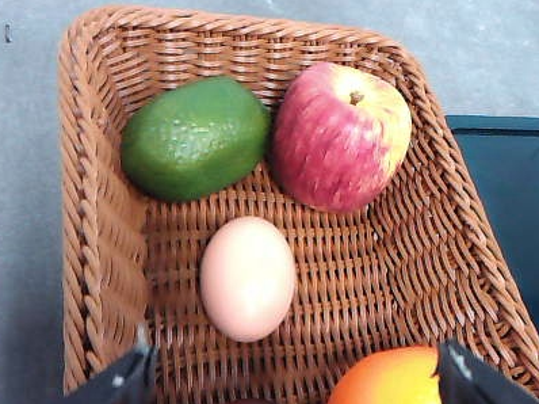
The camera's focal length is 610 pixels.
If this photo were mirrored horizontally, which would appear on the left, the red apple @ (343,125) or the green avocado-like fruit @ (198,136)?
the red apple
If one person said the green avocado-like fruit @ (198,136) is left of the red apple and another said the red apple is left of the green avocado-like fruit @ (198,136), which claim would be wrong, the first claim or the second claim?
the second claim
